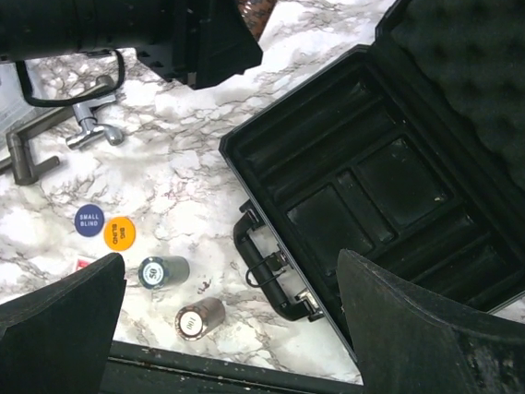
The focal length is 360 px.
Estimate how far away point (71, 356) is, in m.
0.103
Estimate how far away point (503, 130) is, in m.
0.357
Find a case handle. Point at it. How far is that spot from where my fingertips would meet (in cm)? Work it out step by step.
Where the fingertips would meet: at (230, 261), depth ≈ 14.9 cm
Case handle: at (290, 310), depth ≈ 42.7 cm
Ahead = object depth − fingertip depth = 42.7 − 14.9 = 27.8 cm
Right of the fingertips ≈ 6.0 cm
Down from the fingertips ≈ 9.5 cm
Distance = √(ahead² + right² + down²) = √(27.8² + 6.0² + 9.5²) = 30.0 cm
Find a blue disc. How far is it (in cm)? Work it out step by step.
Pixel: (89, 220)
Edges: (89, 204), (89, 236)
Span in pixels = 236 − 204 = 32 px
Physical span ≈ 4.8 cm
Distance = focal length × physical span ÷ span in pixels = 360 × 4.8 ÷ 32 = 54.0 cm
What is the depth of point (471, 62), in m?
0.355
